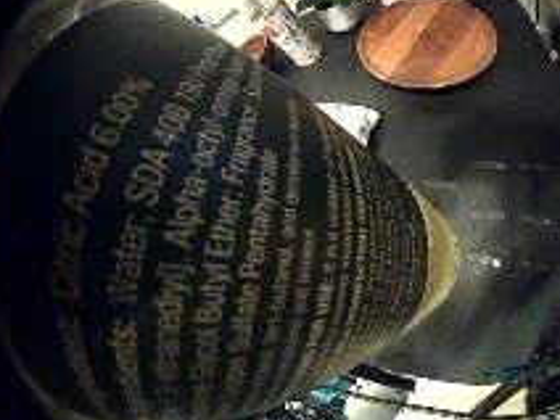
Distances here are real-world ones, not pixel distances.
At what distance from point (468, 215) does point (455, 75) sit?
0.218 metres

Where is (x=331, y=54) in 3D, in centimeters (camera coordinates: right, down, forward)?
(10.4, -37.9, 38.1)

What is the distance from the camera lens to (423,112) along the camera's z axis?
239mm

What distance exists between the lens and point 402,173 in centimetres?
26.2

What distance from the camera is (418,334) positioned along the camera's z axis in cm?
22.5

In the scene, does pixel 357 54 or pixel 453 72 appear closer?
pixel 453 72

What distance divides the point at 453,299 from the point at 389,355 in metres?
0.142

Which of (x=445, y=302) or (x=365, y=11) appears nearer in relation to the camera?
(x=445, y=302)

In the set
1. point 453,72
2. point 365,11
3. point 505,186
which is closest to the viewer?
point 505,186

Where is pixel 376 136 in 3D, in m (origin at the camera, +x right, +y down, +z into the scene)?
(0.163, -0.129, 0.297)

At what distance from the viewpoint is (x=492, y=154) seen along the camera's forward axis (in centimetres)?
16.5

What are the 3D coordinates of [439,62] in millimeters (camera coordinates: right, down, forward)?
(238, -237, 188)

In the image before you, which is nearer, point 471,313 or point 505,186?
point 505,186

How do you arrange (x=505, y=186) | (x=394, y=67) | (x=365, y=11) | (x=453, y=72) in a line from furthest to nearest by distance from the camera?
(x=365, y=11), (x=394, y=67), (x=453, y=72), (x=505, y=186)

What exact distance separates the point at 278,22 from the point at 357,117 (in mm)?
274

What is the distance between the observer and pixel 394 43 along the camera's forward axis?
241mm

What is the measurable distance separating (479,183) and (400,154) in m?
0.133

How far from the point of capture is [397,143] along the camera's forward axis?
0.889 feet

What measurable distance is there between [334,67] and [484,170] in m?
0.382

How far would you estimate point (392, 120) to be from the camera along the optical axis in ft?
0.913

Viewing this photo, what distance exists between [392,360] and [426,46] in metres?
0.546

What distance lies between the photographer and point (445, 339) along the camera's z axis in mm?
196

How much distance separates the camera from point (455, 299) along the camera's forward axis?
195 mm
